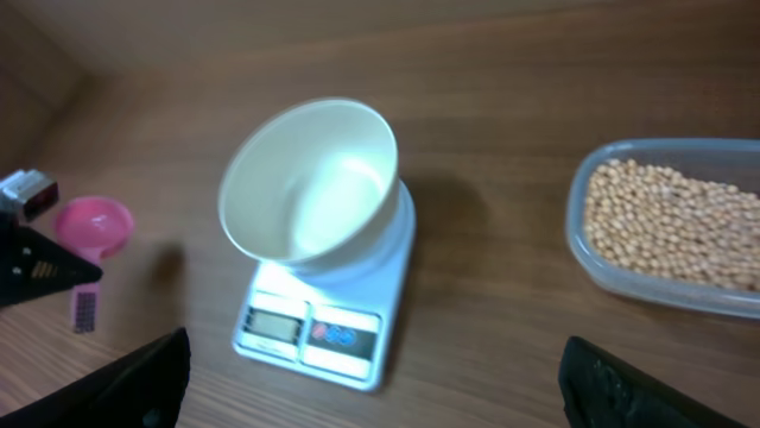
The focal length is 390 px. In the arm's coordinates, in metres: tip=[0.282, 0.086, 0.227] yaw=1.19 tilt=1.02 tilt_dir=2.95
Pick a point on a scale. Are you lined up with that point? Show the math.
Scale: at (315, 321)
Spot straight below the gripper: (471, 422)
Error right in the image: about -0.128 m
Error up in the image: about 0.082 m
Image right, in the arm's axes = (cos(yaw), sin(yaw)) = (cos(1.19), sin(1.19)) = (0.372, 0.928)
Image up, in the arm's axes = (-sin(yaw), cos(yaw)) = (-0.928, 0.372)
Move = error right * image right + error up * image up = -0.128 * (0.372, 0.928) + 0.082 * (-0.928, 0.372) = (-0.124, -0.088) m
Goal = tip + move = (0.282, 0.086) + (-0.124, -0.088) = (0.158, -0.002) m
Length of the move = sqrt((-0.124)^2 + (-0.088)^2) = 0.152 m
Lined up (within 0.02 m)? 0.152 >= 0.02, so no
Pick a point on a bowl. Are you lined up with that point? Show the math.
Bowl: at (714, 159)
Spot straight below the gripper: (471, 422)
Error right in the image: about 0.193 m
Error up in the image: about 0.155 m
Image right, in the arm's axes = (cos(yaw), sin(yaw)) = (cos(1.19), sin(1.19)) = (0.372, 0.928)
Image up, in the arm's axes = (-sin(yaw), cos(yaw)) = (-0.928, 0.372)
Move = error right * image right + error up * image up = 0.193 * (0.372, 0.928) + 0.155 * (-0.928, 0.372) = (-0.072, 0.237) m
Goal = tip + move = (0.282, 0.086) + (-0.072, 0.237) = (0.210, 0.323) m
Length of the move = sqrt((-0.072)^2 + 0.237^2) = 0.248 m
Lined up (within 0.02 m)? 0.248 >= 0.02, so no
